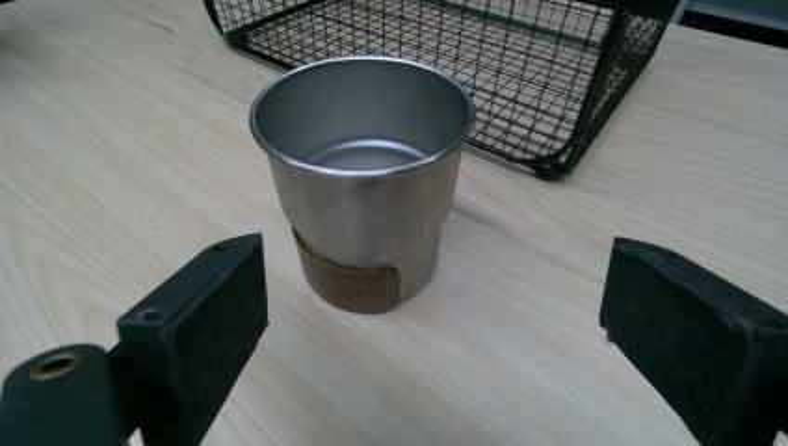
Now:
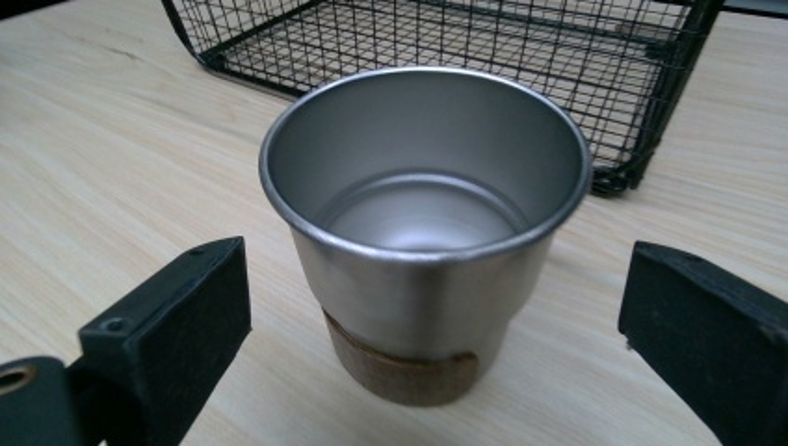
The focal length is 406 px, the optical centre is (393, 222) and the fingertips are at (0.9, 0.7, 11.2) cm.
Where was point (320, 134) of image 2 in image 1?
[299, 101]
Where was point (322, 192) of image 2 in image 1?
[301, 144]
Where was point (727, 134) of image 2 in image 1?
[667, 139]
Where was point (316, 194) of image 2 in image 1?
[296, 145]
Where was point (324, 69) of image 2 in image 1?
[327, 54]
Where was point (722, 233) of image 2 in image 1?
[634, 216]
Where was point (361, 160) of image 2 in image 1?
[333, 126]
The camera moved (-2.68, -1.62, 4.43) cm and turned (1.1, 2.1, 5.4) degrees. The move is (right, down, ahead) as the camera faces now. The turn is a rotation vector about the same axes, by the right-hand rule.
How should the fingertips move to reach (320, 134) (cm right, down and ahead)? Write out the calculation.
Match in image 1: (299, 101)
Lens distortion: small
With the camera's turn undone = (299, 101) rotated by (-1.1, -2.1, -5.4) degrees = (273, 118)
Parallax in x = 273 - 320 = -47 px
Pixels from centre = 273 - 393 = -120 px
Depth = (focal length · move right - pixels from centre · move ahead) / parallax = (406 · (-2.68) - (-120) · 4.43) / (-47) = (-1088.08 - (-531.6)) / (-47) = -556.48 / (-47) = 11.8 cm
Right of the camera = (x - centre x) · depth / focal length = (320 - 393) · 11.8 / 406 = -2.1 cm
Down from the camera = (y - centre y) · depth / focal length = (134 - 222) · 11.8 / 406 = -2.6 cm
Offset = (right, down, depth) - fingertips = (-2.1, -2.6, 11.8) - (0.9, 0.7, 11.2) = (-3.0, -3.3, 0.6) cm
Between the fingers? no
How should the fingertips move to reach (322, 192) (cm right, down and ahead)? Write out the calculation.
Match in image 1: (301, 144)
Lens distortion: small
With the camera's turn undone = (301, 144) rotated by (-1.1, -2.1, -5.4) degrees = (279, 161)
Parallax in x = 279 - 322 = -43 px
Pixels from centre = 279 - 393 = -114 px
Depth = (focal length · move right - pixels from centre · move ahead) / parallax = (406 · (-2.68) - (-114) · 4.43) / (-43) = (-1088.08 - (-505.02)) / (-43) = -583.06 / (-43) = 13.6 cm
Right of the camera = (x - centre x) · depth / focal length = (322 - 393) · 13.6 / 406 = -2.4 cm
Down from the camera = (y - centre y) · depth / focal length = (192 - 222) · 13.6 / 406 = -1.0 cm
Offset = (right, down, depth) - fingertips = (-2.4, -1.0, 13.6) - (0.9, 0.7, 11.2) = (-3.3, -1.7, 2.4) cm
Between the fingers? no
